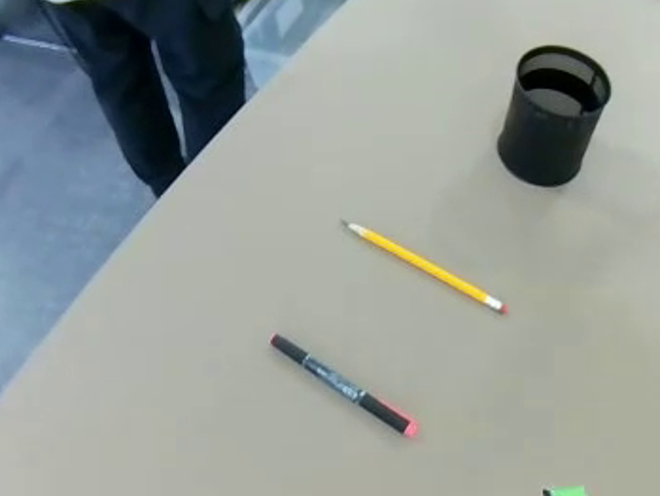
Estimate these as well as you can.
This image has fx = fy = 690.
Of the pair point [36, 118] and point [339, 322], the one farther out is point [36, 118].
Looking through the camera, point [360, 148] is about 635 millimetres away.
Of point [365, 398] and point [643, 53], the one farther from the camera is point [643, 53].
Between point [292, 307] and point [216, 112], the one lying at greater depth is point [216, 112].
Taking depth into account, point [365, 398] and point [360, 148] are 242 millimetres apart.
